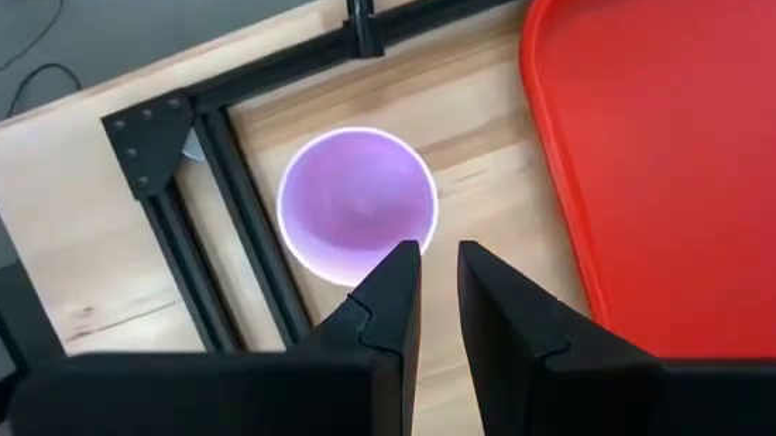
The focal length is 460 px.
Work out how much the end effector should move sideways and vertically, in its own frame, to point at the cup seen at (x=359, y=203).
4.2 centimetres left, 6.9 centimetres down
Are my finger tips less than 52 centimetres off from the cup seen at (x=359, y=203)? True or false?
true
